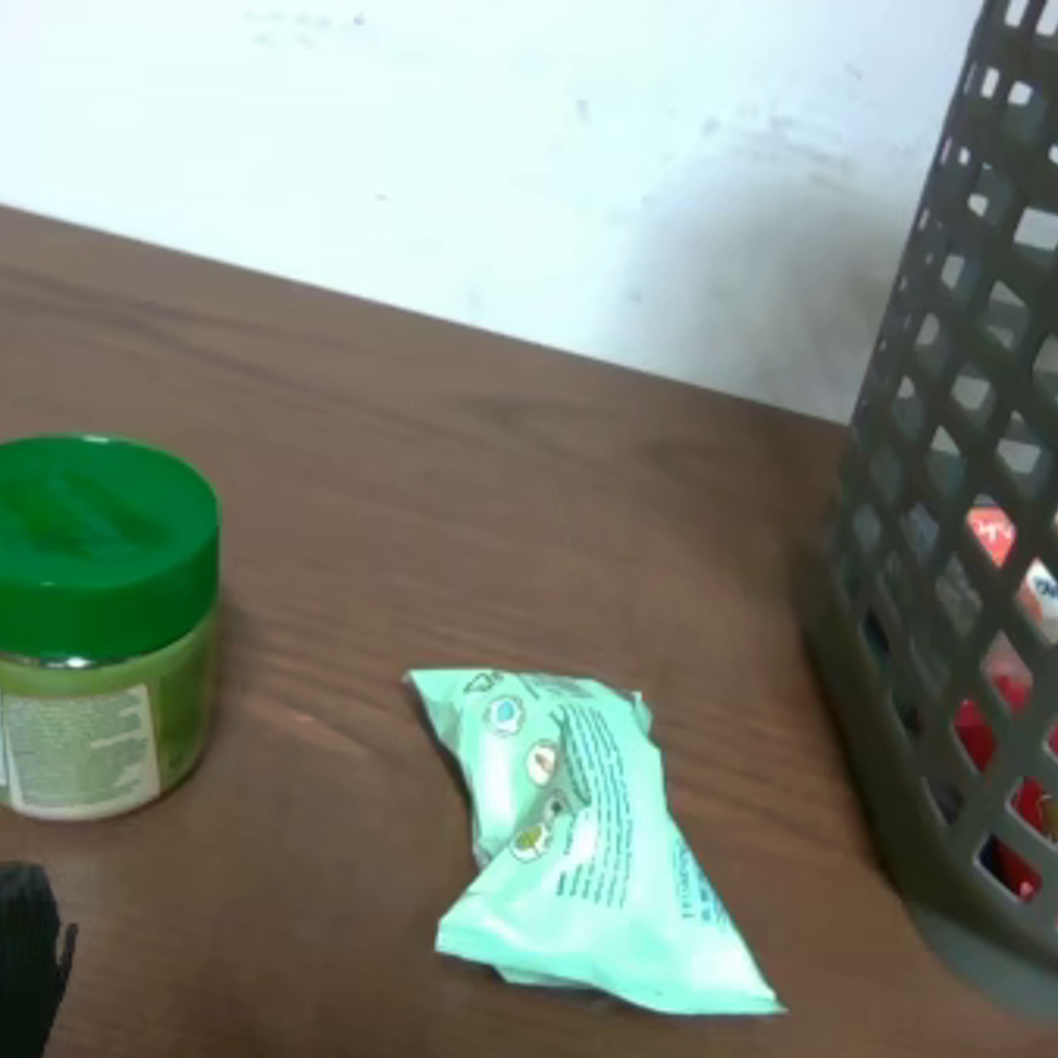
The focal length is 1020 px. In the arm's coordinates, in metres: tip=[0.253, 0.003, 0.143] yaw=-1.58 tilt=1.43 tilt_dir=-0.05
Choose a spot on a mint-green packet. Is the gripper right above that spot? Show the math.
Mint-green packet: pixel (577, 831)
Spot straight below the gripper: below the image
Error right in the image ≈ 0.034 m
Error up in the image ≈ 0.107 m
Image right, in the arm's axes = (cos(yaw), sin(yaw)) = (cos(-1.58), sin(-1.58)) = (-0.009, -1.000)
Image up, in the arm's axes = (-sin(yaw), cos(yaw)) = (1.000, -0.009)
Move = error right × image right + error up × image up = 0.034 × (-0.009, -1.000) + 0.107 × (1.000, -0.009) = (0.107, -0.035) m
Target = tip + move = (0.253, 0.003) + (0.107, -0.035) = (0.360, -0.032) m
Length of the move = √(0.107² + (-0.035)²) = 0.113 m
Lined up (within 0.02 m)? 0.113 ≥ 0.02, so no
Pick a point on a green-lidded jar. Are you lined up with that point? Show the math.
Green-lidded jar: pixel (73, 621)
Spot straight below the gripper: below the image
Error right in the image ≈ -0.090 m
Error up in the image ≈ 0.121 m
Image right, in the arm's axes = (cos(yaw), sin(yaw)) = (cos(-1.58), sin(-1.58)) = (-0.009, -1.000)
Image up, in the arm's axes = (-sin(yaw), cos(yaw)) = (1.000, -0.009)
Move = error right × image right + error up × image up = -0.090 × (-0.009, -1.000) + 0.121 × (1.000, -0.009) = (0.122, 0.089) m
Target = tip + move = (0.253, 0.003) + (0.122, 0.089) = (0.375, 0.092) m
Length of the move = √(0.122² + 0.089²) = 0.151 m
Lined up (within 0.02 m)? 0.151 ≥ 0.02, so no
